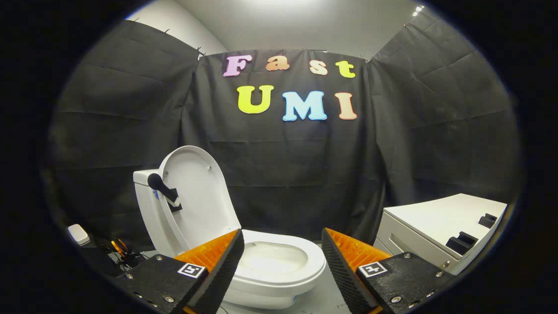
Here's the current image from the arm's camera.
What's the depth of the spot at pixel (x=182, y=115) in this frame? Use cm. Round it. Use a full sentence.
Relative to the camera, the spot at pixel (x=182, y=115) sits at a depth of 125 cm.
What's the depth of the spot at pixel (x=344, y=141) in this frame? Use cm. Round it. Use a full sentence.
Relative to the camera, the spot at pixel (x=344, y=141) sits at a depth of 115 cm.
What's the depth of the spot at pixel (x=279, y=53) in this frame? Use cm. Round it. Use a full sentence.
Relative to the camera, the spot at pixel (x=279, y=53) sits at a depth of 138 cm.
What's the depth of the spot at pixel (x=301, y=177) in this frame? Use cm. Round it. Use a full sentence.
Relative to the camera, the spot at pixel (x=301, y=177) sits at a depth of 115 cm.
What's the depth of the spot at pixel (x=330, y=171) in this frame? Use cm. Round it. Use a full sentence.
Relative to the camera, the spot at pixel (x=330, y=171) sits at a depth of 114 cm.
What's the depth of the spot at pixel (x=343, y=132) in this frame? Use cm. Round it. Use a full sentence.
Relative to the camera, the spot at pixel (x=343, y=132) sits at a depth of 116 cm.
